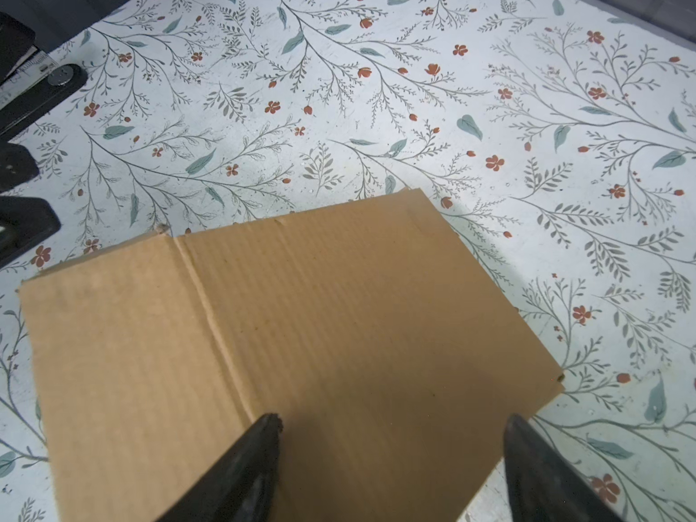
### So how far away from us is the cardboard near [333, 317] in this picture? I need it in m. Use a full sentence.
The distance between the camera and the cardboard near [333, 317] comes out to 0.131 m.

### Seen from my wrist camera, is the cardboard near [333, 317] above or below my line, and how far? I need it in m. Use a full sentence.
In the gripper's frame, the cardboard near [333, 317] sits relative to its pointing line, up or down, at 0.007 m up.

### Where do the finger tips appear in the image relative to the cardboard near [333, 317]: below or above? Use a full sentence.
The finger tips appear below the cardboard near [333, 317] in the image.

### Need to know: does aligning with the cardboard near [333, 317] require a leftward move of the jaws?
yes

